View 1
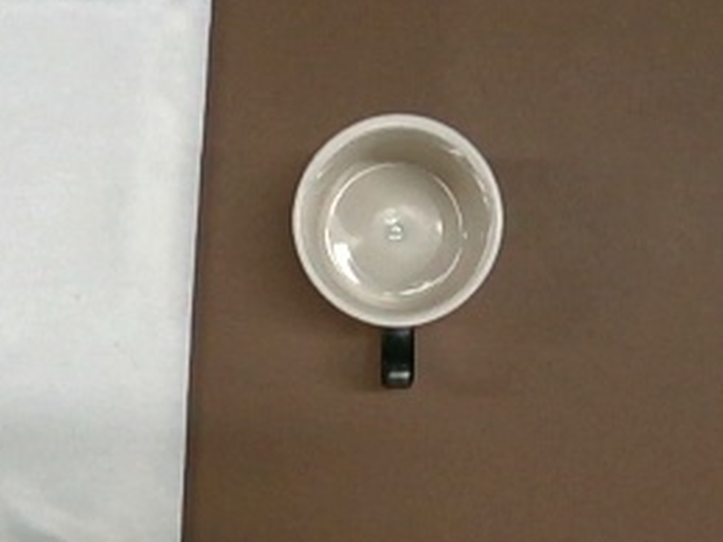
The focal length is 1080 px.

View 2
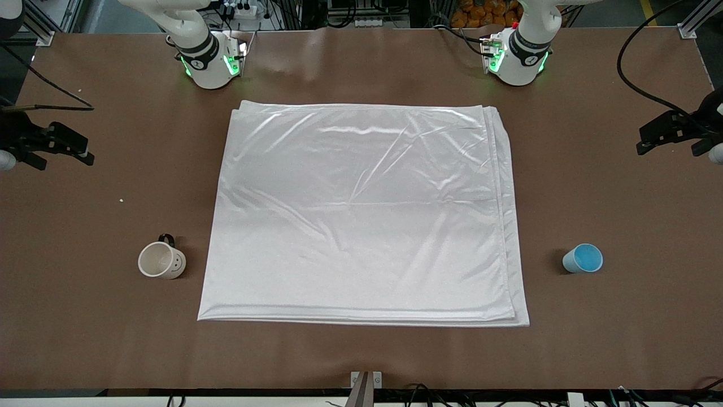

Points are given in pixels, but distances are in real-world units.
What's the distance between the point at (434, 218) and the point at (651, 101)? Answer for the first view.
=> About 0.135 m.
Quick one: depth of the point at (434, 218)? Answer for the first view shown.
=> About 0.566 m.
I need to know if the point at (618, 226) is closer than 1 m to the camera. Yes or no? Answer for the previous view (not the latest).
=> Yes.
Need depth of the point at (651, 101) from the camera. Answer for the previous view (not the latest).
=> About 0.592 m.
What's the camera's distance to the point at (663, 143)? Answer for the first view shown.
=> About 0.590 m.
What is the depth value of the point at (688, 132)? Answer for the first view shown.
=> About 0.590 m.
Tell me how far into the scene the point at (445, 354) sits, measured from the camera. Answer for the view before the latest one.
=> About 0.586 m.
